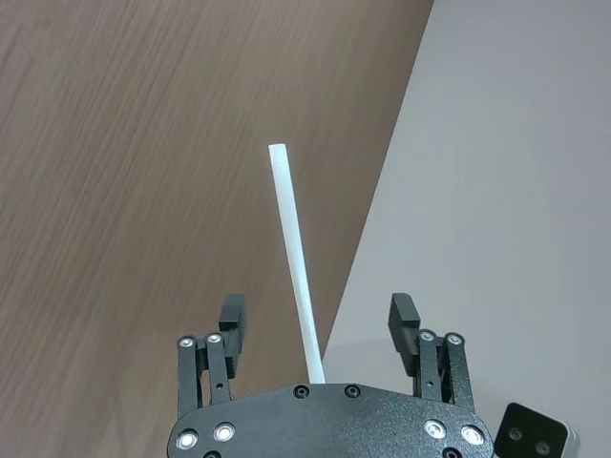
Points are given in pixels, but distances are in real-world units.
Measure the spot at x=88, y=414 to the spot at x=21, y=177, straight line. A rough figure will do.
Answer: Around 8 inches.
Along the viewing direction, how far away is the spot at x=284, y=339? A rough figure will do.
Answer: Around 23 inches.
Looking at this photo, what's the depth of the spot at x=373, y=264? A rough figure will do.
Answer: Around 26 inches.
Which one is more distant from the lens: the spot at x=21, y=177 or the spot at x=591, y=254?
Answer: The spot at x=591, y=254.
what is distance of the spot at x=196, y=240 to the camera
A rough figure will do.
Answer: Around 15 inches.
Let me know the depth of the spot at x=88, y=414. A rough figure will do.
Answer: Around 12 inches.
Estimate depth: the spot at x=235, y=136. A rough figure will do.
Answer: Around 15 inches.
